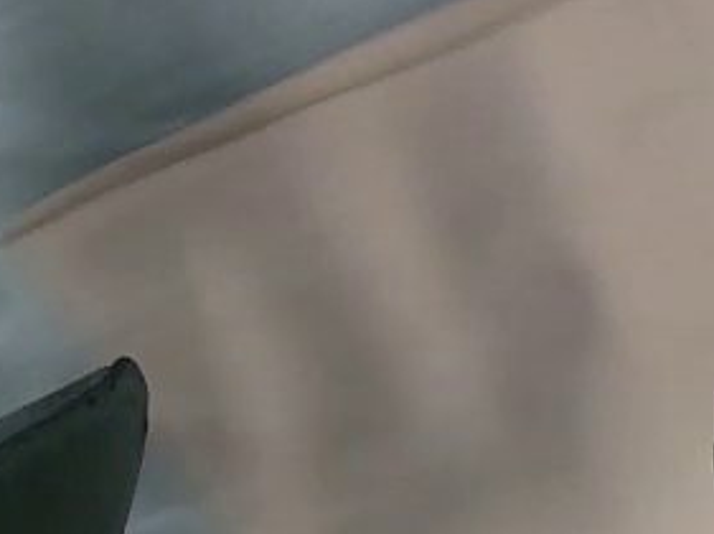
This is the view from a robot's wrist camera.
(1) depth check: the spot at pixel (712,420) vs the spot at pixel (522,75), which is farther
Solution: the spot at pixel (712,420)
(2) Need depth of the spot at pixel (362,263) from the camera.
Solution: 18.4 centimetres
(3) what depth is the spot at pixel (476,171) at
Solution: 18.0 centimetres
(4) Along the viewing direction, how far away is the spot at pixel (529,184)?
Solution: 18.2 centimetres
(5) Depth reading at the spot at pixel (578,97)?
Solution: 17.6 centimetres
(6) distance from camera to the spot at pixel (265,410)?
Solution: 19.4 centimetres
